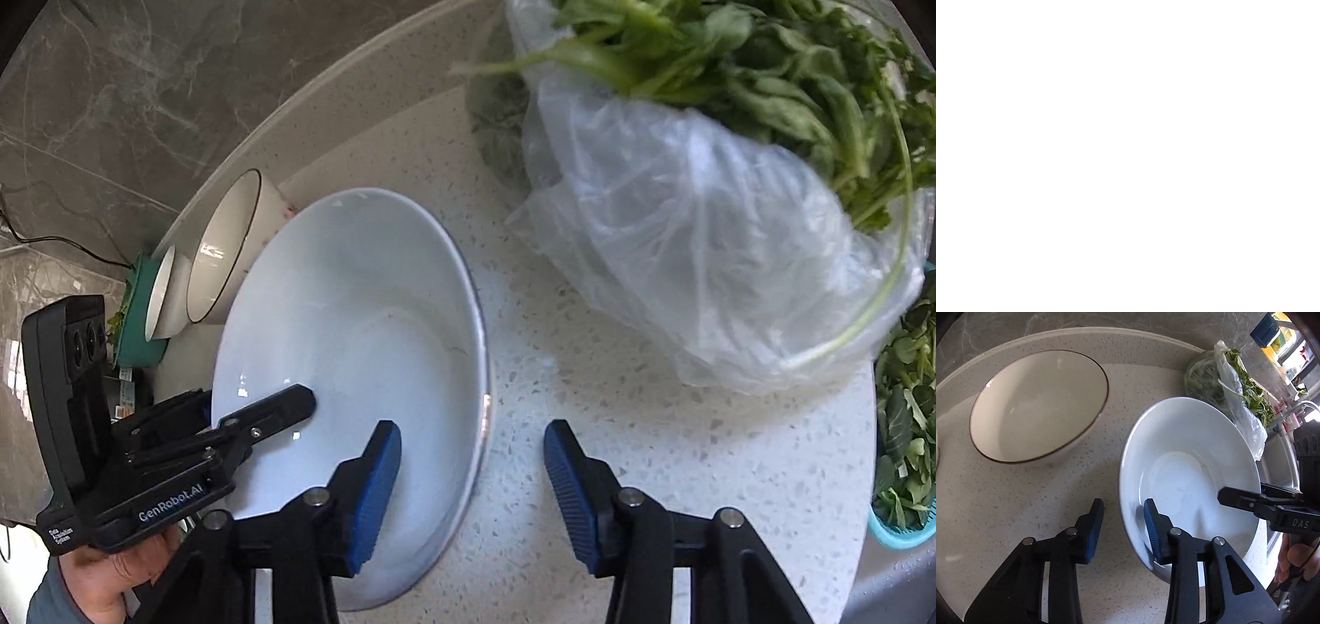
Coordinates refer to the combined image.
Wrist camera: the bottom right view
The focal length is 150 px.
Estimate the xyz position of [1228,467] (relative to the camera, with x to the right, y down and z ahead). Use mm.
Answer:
(131, 0, 155)

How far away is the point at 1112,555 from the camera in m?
0.139

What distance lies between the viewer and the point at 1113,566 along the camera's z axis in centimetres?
13.5

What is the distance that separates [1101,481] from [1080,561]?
3.87 inches

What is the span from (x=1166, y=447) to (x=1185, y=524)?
0.287 feet

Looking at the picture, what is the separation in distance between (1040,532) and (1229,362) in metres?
0.392

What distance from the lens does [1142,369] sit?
226mm

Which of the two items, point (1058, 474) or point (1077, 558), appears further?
point (1058, 474)

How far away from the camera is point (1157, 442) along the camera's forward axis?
0.470 feet

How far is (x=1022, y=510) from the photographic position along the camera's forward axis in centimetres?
12.4

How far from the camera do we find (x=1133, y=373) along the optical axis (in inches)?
8.50

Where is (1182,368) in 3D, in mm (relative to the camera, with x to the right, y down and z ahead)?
(127, -212, 251)

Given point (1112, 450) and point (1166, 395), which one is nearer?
point (1112, 450)

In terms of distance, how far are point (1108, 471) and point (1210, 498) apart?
12.7cm

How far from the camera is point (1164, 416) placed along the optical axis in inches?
5.02

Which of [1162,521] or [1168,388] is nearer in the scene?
[1162,521]

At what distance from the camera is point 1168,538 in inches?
2.88
